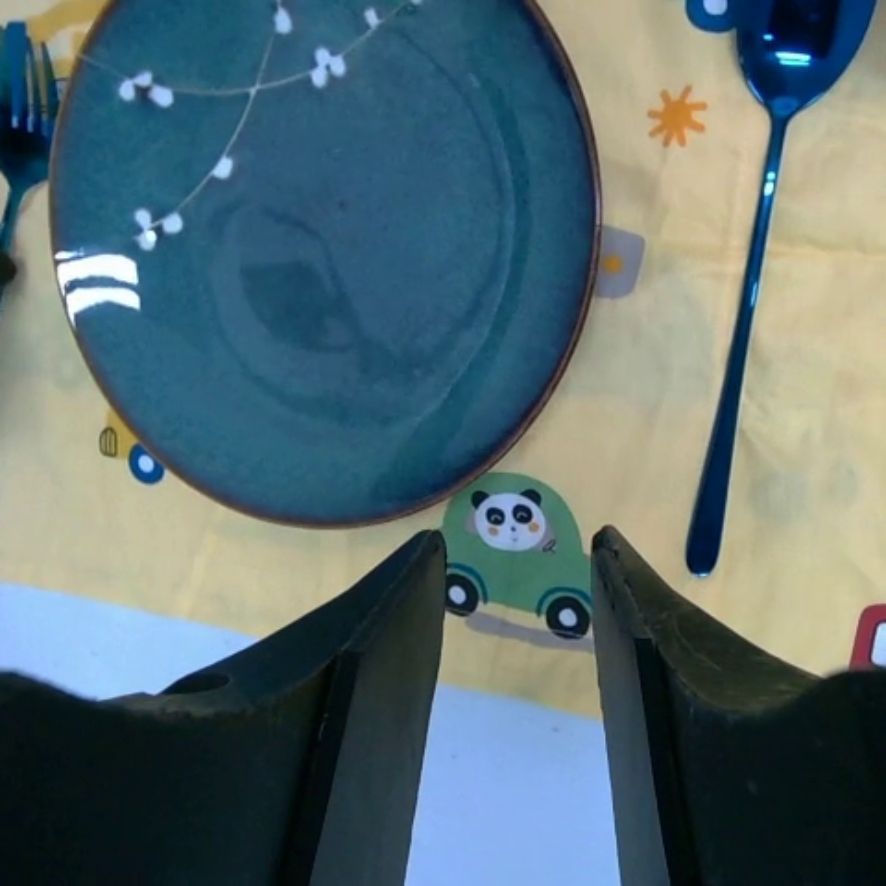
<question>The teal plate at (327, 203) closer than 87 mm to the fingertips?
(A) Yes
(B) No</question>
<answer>B</answer>
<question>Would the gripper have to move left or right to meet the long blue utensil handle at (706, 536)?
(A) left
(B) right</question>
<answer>B</answer>
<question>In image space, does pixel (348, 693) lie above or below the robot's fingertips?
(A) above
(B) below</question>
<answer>B</answer>
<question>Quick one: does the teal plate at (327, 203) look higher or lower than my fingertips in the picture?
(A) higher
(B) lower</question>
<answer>A</answer>
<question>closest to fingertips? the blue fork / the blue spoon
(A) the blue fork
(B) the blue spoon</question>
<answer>B</answer>
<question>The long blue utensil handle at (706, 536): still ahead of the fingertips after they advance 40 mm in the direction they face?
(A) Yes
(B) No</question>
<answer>A</answer>
